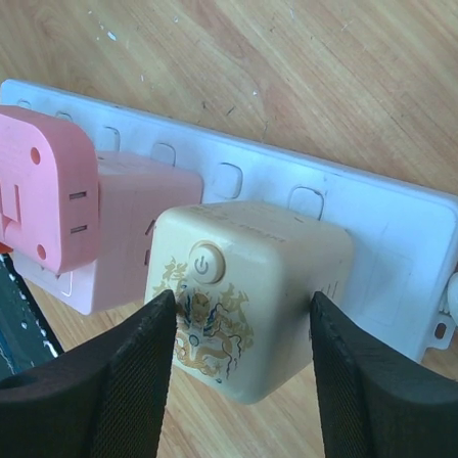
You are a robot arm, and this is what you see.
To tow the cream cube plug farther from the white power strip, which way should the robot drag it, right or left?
Left
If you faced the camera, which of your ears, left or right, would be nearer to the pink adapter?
Right
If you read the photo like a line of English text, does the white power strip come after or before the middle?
After
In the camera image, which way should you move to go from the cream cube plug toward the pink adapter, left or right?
Left
